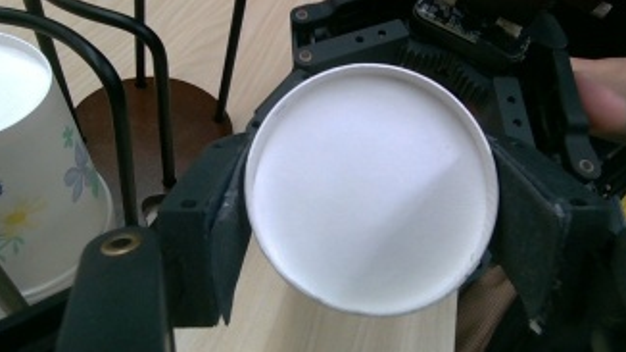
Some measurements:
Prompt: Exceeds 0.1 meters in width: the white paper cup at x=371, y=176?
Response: no

